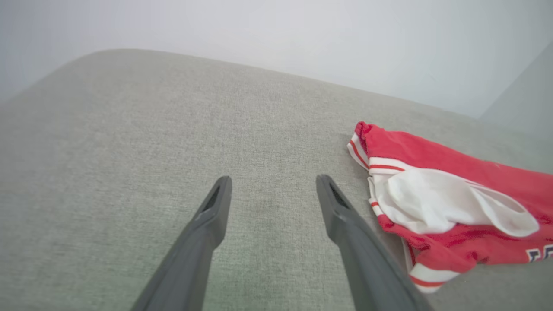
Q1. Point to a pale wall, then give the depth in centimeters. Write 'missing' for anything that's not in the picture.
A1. x=302, y=30, 49.9 cm

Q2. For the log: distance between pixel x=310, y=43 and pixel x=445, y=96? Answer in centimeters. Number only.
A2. 45.4

